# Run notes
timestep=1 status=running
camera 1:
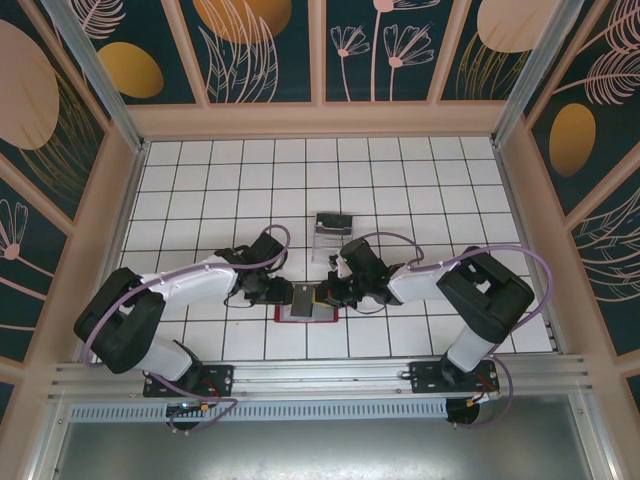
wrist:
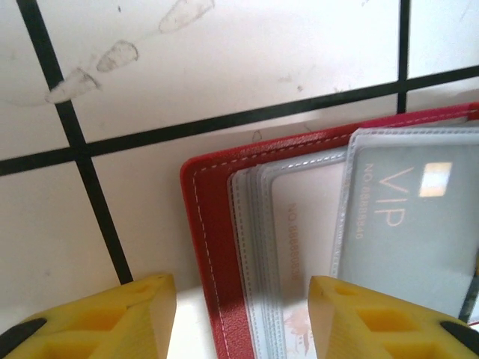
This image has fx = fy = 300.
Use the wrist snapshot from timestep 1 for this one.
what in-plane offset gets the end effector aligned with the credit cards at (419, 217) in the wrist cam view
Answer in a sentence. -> Pointing the fingers straight at the credit cards at (419, 217) calls for a shift of 57 millimeters right and 19 millimeters up.
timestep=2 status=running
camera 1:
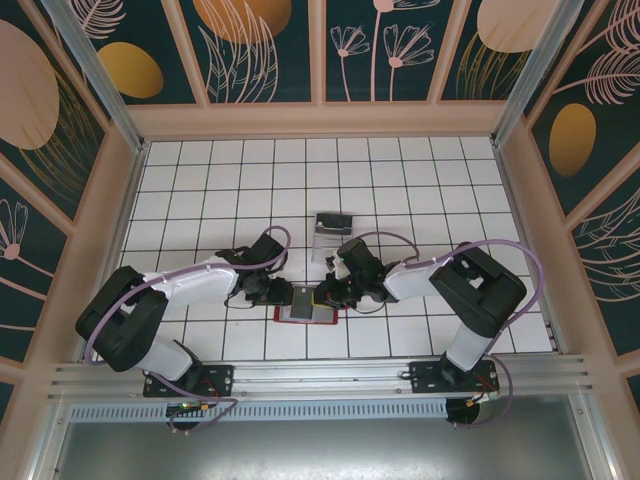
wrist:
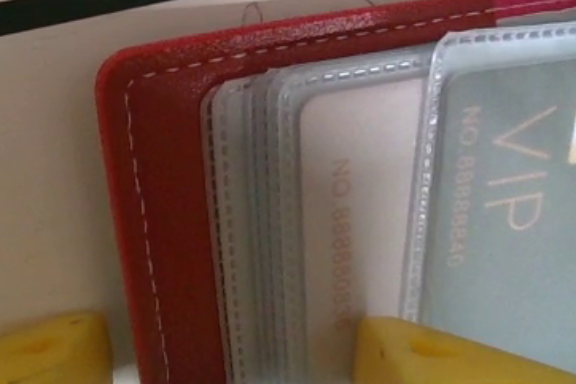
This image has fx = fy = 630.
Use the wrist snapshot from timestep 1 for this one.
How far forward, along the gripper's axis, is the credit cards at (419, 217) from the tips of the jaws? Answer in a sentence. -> In the gripper's forward direction, the gap from the tips to the credit cards at (419, 217) measures 12 millimeters.
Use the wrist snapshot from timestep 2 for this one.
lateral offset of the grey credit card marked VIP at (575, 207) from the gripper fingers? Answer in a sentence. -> Measured left/right from the fingertips, the grey credit card marked VIP at (575, 207) sits 53 millimeters right.
